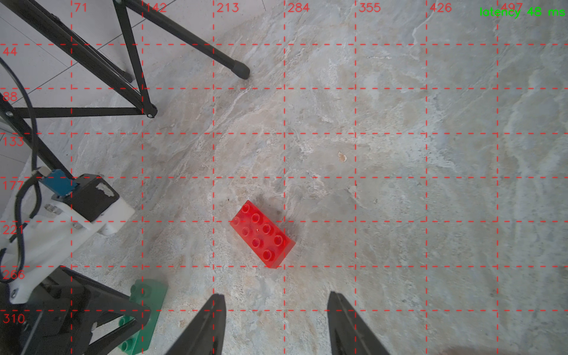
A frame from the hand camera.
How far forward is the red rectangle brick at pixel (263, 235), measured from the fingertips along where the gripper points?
Approx. 9.3 centimetres
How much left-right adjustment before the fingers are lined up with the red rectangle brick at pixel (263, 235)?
Left: 1.4 centimetres
